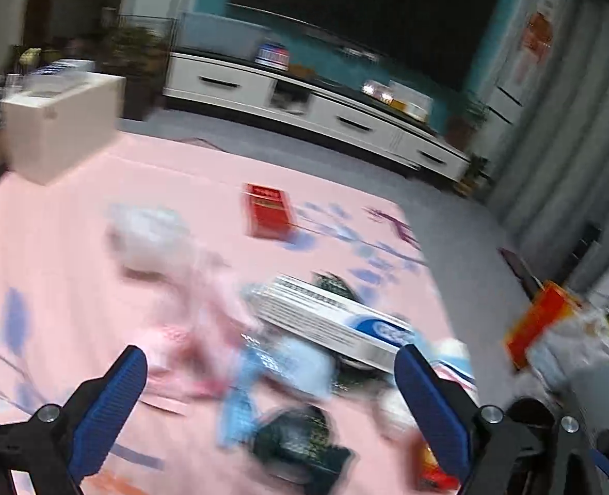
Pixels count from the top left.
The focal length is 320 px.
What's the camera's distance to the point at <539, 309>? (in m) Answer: roughly 1.03 m
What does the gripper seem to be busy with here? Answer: It seems to be picking up or tidying the assorted small items scattered on the pink surface.
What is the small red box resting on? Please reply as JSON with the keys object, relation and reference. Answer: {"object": "small red box", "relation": "on", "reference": "pink floral cloth"}
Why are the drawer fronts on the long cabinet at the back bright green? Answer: They're white, not green.
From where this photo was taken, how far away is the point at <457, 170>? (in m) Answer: roughly 2.12 m
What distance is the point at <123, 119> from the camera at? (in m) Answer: roughly 1.49 m
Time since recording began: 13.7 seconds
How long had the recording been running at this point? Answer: The recording had been running for 13.7 seconds.
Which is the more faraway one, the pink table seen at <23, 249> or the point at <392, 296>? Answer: the point at <392, 296>
